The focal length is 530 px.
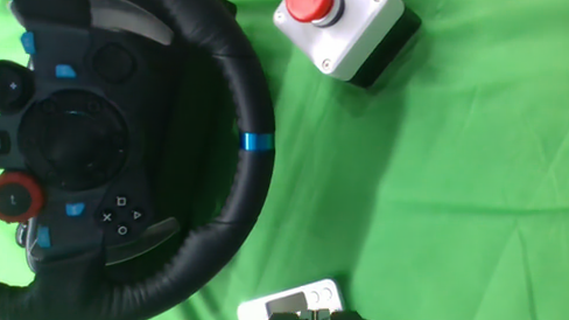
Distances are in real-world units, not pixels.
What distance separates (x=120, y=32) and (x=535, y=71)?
28.8 cm

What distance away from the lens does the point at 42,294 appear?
1.229 feet

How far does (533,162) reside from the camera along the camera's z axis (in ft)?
1.178

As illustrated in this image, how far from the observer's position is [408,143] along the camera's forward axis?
1.345ft

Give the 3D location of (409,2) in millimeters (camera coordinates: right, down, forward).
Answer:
(99, -124, 415)

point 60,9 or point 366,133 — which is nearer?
point 60,9

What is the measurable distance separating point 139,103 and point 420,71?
0.694 feet

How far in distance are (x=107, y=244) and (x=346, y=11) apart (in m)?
0.239

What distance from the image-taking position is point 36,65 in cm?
36.2

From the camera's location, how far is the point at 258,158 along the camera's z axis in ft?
1.278

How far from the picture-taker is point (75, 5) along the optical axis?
0.358 meters

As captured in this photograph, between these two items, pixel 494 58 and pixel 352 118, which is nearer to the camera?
pixel 494 58

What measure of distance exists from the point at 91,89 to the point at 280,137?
0.169 m

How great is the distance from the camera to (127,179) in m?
0.392

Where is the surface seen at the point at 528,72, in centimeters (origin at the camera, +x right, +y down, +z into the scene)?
(17.3, -6.1, 36.4)

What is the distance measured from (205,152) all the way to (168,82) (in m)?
0.105

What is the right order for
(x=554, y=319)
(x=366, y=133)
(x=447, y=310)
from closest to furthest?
(x=554, y=319) < (x=447, y=310) < (x=366, y=133)

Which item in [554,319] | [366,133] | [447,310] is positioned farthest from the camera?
[366,133]

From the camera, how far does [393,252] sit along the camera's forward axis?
41.2 cm

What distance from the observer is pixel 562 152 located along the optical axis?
350 mm

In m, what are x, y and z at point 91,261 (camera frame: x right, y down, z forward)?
(-0.137, 0.072, 0.386)

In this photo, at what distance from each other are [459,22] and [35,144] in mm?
314

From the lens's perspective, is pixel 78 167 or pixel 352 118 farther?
pixel 352 118
